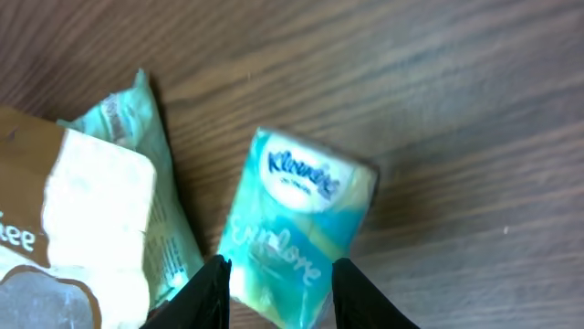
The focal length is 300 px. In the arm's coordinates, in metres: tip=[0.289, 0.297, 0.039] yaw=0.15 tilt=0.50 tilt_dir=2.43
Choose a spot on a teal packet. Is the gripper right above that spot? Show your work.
Teal packet: pixel (305, 190)
Where the gripper would land: (305, 252)
Error right in the image ≈ -0.001 m
Error up in the image ≈ 0.023 m
Image right, in the arm's axes = (cos(yaw), sin(yaw)) = (cos(0.15), sin(0.15)) = (0.989, 0.149)
Image up, in the arm's axes = (-sin(yaw), cos(yaw)) = (-0.149, 0.989)
Move = error right · image right + error up · image up = -0.001 · (0.989, 0.149) + 0.023 · (-0.149, 0.989) = (-0.004, 0.023) m
New position = tip + move = (0.289, 0.297) + (-0.004, 0.023) = (0.285, 0.320) m
Distance to move = √((-0.004)² + 0.023²) = 0.023 m
Lined up (within 0.02 m)? 0.023 ≥ 0.02, so no
